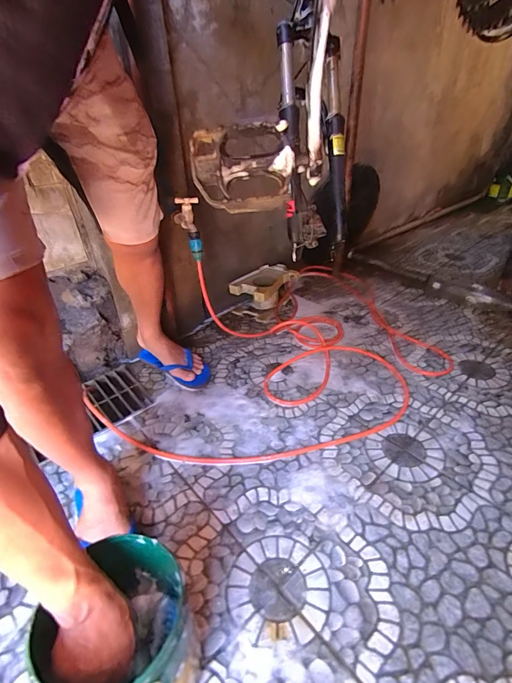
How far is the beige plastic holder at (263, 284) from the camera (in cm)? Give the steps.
Edge pixels: (284, 265), (254, 308)
Real size ≈ 20.4 cm
Apparent size = √((284 − 254)² + (308 − 265)²) = 52 px
Focal length ≈ 350 px
Depth = focal length × real size / apparent size = 350 × 20.4 / 52 = 137.3 cm
